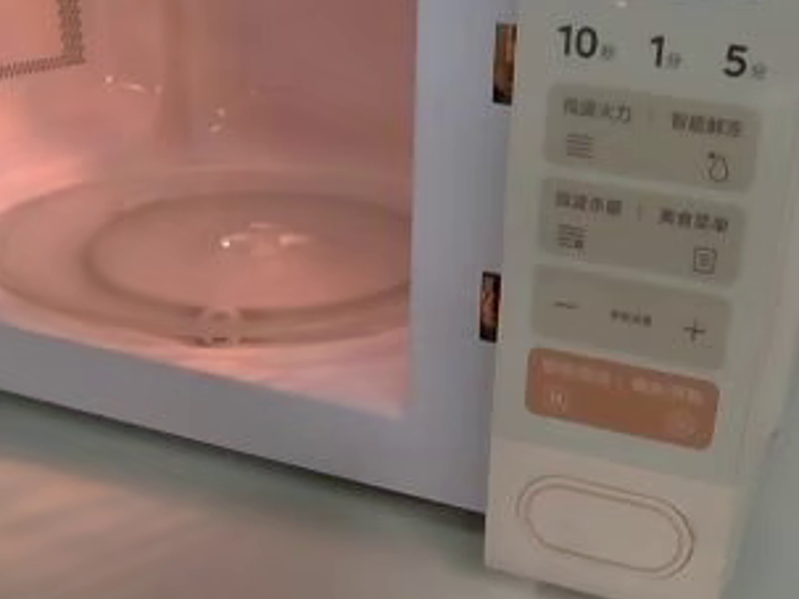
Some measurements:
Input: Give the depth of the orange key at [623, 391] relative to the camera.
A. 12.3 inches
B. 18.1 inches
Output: A
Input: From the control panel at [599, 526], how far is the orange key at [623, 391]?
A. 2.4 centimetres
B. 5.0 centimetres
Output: B
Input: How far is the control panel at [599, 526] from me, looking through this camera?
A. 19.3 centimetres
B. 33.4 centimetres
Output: B
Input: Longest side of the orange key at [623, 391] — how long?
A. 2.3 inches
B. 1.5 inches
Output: A
